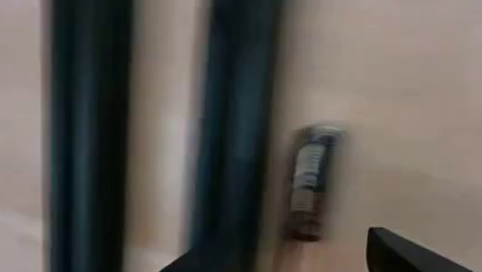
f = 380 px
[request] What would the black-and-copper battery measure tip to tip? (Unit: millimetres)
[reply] around 39 mm
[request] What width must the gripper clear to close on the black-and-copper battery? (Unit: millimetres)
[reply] Probably around 13 mm.
